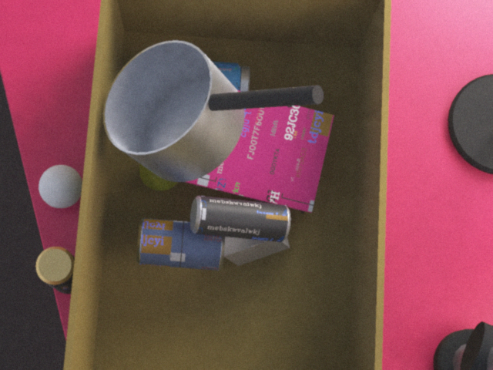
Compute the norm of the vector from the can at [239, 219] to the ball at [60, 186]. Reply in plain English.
The vector from the can at [239, 219] to the ball at [60, 186] has a length of 0.29 m.
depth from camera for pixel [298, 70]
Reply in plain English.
The camera is separated from pixel [298, 70] by 1.47 m.
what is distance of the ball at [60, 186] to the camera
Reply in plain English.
In camera coordinates, the ball at [60, 186] has a depth of 1.35 m.
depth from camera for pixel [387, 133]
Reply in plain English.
Along the camera's viewing axis, pixel [387, 133] is 1.22 m out.
